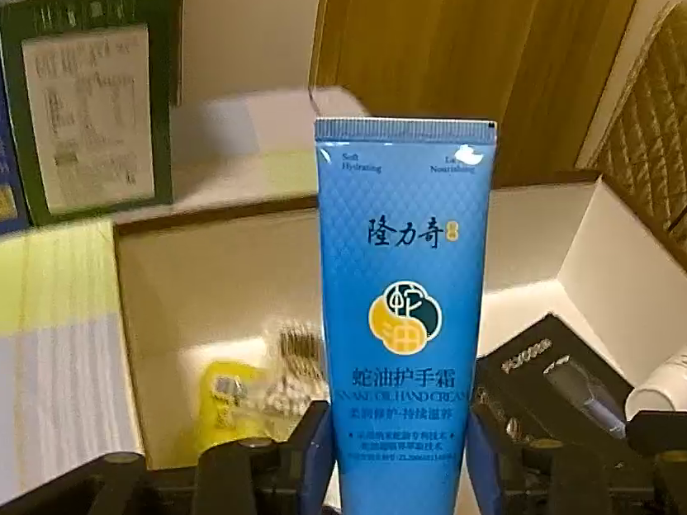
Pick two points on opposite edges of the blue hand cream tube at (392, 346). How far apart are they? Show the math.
Actual span ≈ 3.1 cm
Edges: (327, 346), (476, 346)
Span in pixels = 476 - 327 = 149 px
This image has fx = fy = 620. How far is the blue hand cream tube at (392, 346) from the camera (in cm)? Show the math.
Distance = focal length · actual span / span in pixels = 620 · 3.1 / 149 = 12.9 cm
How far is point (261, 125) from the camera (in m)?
0.609
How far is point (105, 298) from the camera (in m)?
0.410
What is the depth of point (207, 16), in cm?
109.3
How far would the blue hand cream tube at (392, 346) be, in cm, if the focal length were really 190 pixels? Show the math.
Distance = focal length · actual span / span in pixels = 190 · 3.1 / 149 = 4.0 cm
